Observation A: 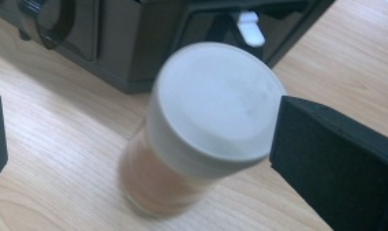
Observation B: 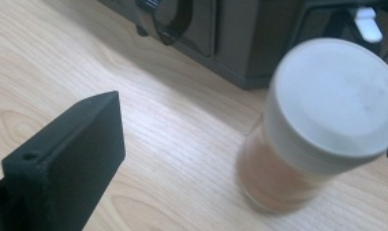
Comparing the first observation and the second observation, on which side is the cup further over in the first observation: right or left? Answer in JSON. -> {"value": "left"}
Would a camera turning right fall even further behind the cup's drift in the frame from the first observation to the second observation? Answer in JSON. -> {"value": "no"}
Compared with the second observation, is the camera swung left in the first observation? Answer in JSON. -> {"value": "no"}
